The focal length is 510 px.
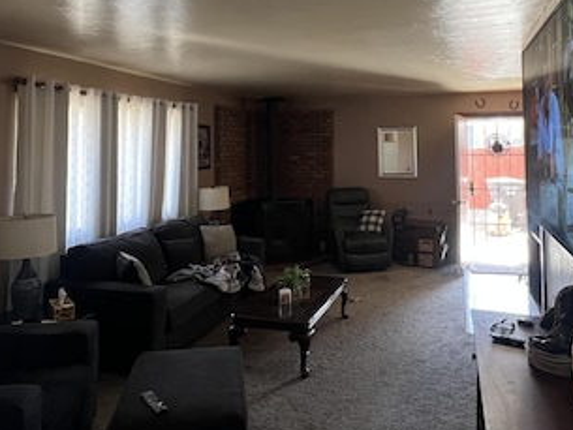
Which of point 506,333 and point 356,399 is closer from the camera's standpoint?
point 506,333

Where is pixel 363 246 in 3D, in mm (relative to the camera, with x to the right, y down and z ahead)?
(952, 340, 6341)

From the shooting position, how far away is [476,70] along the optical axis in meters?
4.70

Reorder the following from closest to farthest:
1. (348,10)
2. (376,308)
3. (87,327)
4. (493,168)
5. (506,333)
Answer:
(506,333) < (348,10) < (87,327) < (376,308) < (493,168)

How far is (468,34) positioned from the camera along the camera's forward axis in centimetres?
311

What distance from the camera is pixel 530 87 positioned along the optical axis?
218 cm

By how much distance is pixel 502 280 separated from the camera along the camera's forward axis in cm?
552

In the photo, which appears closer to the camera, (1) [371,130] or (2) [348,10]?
(2) [348,10]

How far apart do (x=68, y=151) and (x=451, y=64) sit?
3.34 metres

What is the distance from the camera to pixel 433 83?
5.72 meters

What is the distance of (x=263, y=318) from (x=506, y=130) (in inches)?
179

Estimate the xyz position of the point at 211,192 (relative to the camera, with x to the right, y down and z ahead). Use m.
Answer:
(-0.83, -0.29, 5.84)

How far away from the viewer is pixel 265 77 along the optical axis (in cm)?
526

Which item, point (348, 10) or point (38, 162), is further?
point (38, 162)

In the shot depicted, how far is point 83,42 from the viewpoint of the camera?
3511 mm

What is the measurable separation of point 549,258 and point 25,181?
3473 mm

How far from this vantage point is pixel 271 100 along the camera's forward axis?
23.5ft

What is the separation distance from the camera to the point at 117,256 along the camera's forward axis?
4116mm

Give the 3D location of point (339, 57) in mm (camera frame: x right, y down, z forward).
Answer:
(424, -1267, 3910)

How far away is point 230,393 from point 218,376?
169 mm

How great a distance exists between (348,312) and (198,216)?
206 centimetres

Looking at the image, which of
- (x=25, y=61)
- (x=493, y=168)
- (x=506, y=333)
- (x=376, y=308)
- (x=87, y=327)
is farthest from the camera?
(x=493, y=168)

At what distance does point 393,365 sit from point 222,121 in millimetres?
4036
